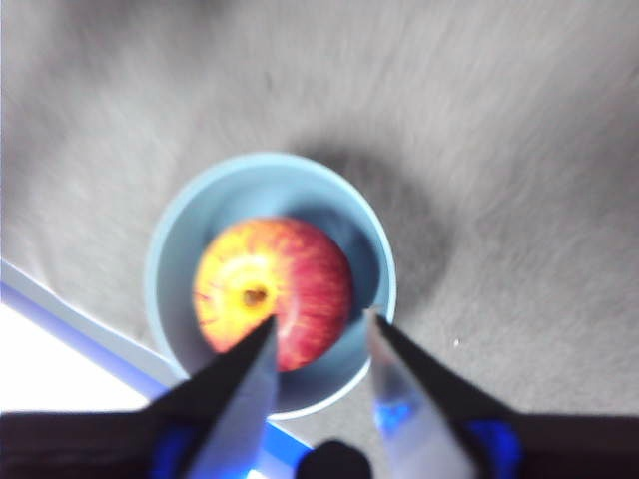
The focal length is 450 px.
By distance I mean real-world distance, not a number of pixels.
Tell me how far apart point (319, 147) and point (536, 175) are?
0.378 ft

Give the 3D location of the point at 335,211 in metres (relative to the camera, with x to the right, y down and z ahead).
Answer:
(0.004, -0.014, 0.234)

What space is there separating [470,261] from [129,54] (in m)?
0.248

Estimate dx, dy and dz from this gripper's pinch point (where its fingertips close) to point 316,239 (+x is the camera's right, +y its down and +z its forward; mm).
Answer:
(-5, -25, 69)

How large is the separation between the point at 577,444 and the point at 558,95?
213 mm

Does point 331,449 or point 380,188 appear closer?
point 331,449

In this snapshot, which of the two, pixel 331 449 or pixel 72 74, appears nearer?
pixel 331 449

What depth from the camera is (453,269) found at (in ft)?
0.772

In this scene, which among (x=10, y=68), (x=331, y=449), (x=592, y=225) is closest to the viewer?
(x=331, y=449)

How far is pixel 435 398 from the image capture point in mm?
75

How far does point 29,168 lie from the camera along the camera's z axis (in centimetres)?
31.1

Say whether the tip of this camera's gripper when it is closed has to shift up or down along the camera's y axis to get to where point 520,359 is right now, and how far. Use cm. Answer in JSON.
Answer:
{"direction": "down", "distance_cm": 3.5}

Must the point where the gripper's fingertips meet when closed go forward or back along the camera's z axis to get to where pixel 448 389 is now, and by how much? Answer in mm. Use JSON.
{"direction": "back", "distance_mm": 55}

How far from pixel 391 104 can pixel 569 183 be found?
9.8 cm

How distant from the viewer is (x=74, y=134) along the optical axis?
302 millimetres

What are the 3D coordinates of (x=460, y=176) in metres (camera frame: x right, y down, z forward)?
(0.070, -0.032, 0.235)

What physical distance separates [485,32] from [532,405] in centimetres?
19.1

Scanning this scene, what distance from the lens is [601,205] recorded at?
21.8cm

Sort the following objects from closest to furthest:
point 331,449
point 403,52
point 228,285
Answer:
point 331,449 → point 228,285 → point 403,52

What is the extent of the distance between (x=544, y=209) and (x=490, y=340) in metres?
0.071

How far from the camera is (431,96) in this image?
24.1 centimetres

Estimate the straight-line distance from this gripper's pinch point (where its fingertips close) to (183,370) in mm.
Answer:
113

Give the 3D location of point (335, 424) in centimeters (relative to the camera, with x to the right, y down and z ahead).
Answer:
(0.5, 10.2, 24.7)

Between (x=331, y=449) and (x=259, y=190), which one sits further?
(x=259, y=190)

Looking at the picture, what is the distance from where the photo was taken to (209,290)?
0.200m

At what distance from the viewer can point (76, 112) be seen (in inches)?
11.88

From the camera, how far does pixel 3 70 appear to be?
0.321 metres
